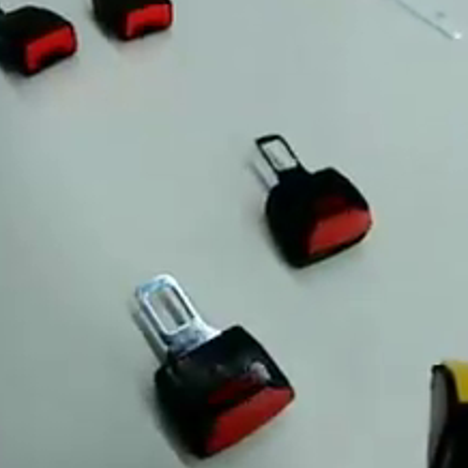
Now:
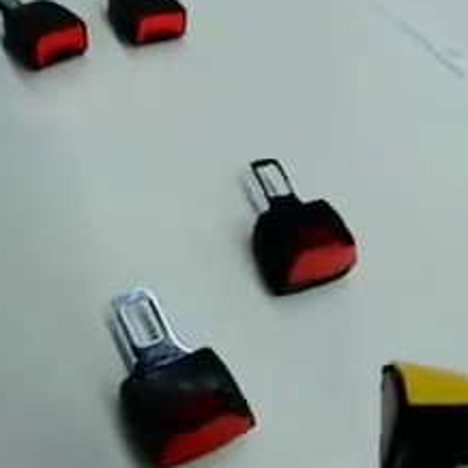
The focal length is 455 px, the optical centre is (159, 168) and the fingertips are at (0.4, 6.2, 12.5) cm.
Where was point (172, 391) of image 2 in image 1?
[208, 375]
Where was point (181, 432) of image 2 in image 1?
[221, 415]
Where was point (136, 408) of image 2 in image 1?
[172, 397]
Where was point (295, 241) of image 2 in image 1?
[309, 212]
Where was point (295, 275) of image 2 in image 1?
[313, 245]
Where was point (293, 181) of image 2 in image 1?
[298, 153]
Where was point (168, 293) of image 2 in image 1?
[188, 276]
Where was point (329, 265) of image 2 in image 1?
[346, 231]
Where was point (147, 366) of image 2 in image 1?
[178, 352]
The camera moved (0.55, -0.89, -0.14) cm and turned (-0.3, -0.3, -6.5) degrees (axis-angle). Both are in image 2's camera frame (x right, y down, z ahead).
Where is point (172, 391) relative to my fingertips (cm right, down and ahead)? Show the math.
Match in image 1: (208, 375)
Lens distortion: too large to triangulate
Estimated depth ≈ 17.7 cm
Right of the camera ≈ 0.6 cm
Down from the camera ≈ 9.5 cm
Offset = (right, down, depth) - fingertips = (0.6, 9.5, 17.7) - (0.4, 6.2, 12.5) = (0.2, 3.3, 5.2) cm
Would the fingertips close on that exact spot? no
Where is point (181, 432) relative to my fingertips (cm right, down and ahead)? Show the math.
Match in image 1: (221, 415)
Lens distortion: too large to triangulate
Estimated depth ≈ 16.5 cm
Right of the camera ≈ 0.9 cm
Down from the camera ≈ 10.9 cm
Offset = (right, down, depth) - fingertips = (0.9, 10.9, 16.5) - (0.4, 6.2, 12.5) = (0.5, 4.7, 4.0) cm
Would the fingertips close on that exact spot? no
